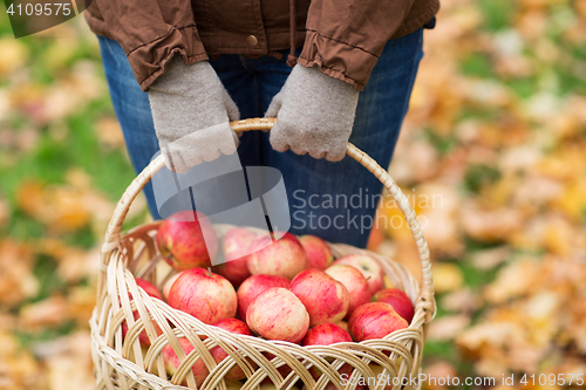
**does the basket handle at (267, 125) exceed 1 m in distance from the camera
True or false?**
false

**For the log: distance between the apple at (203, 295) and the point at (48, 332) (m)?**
0.429 m or so.

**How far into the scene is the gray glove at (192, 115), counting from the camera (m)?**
Approximately 0.701 m.

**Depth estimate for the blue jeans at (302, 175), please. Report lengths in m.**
The camera is 0.855 m from the blue jeans at (302, 175).

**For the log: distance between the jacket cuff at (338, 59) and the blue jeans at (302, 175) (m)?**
The distance is about 0.218 m.

